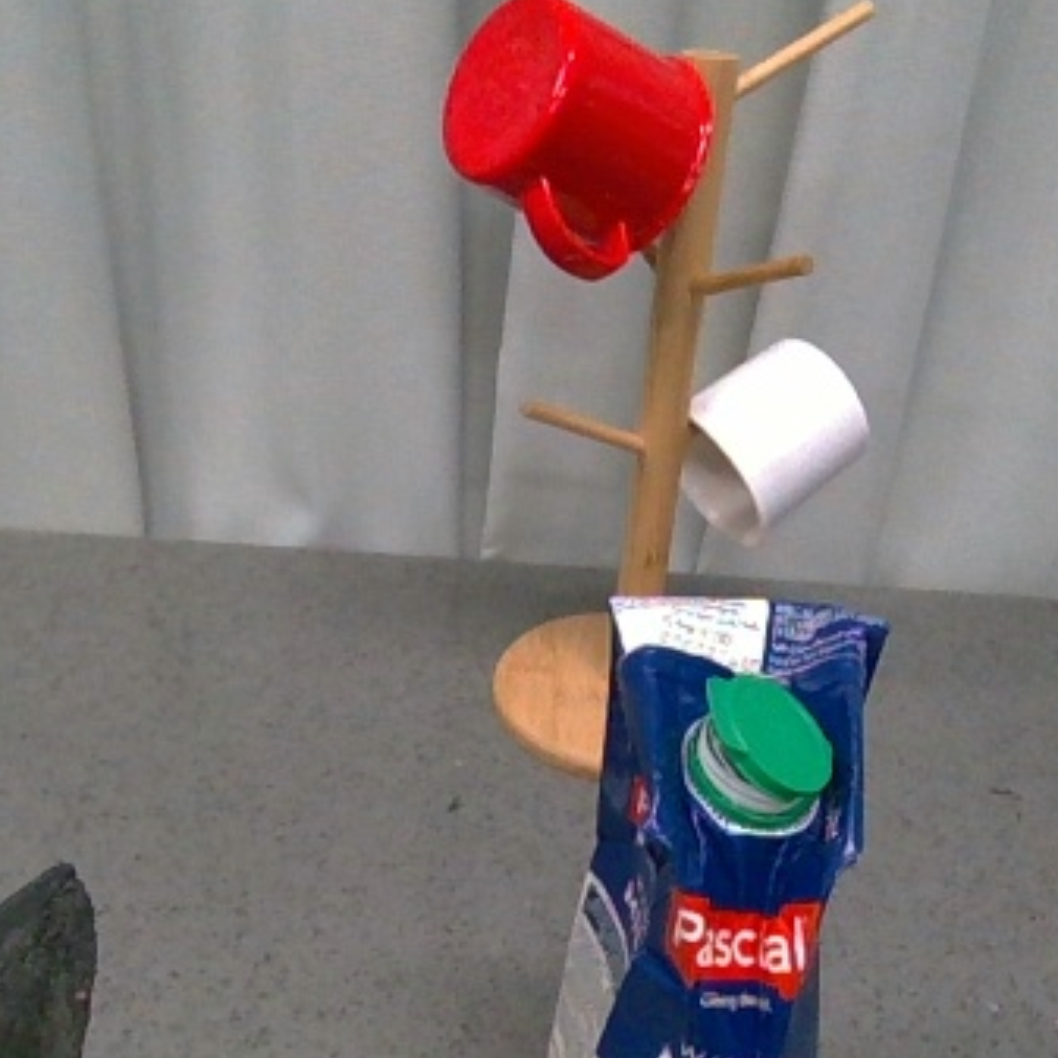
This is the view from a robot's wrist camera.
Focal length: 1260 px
Input: When a scanner sweeps this picture from top to bottom, does it reach the cup earlier than the red mug?
Output: no
Input: If the camera were centred on the red mug and should pan to centre the cup, which pan direction would be an error, right or left?
Output: left
Input: Would a leftward swipe starting at the red mug, as seen by the camera, head toward the cup?
Output: no
Input: With y pointing up, when moving the mouse from the cup to the red mug, is the vertical offset positive or negative?
Output: positive
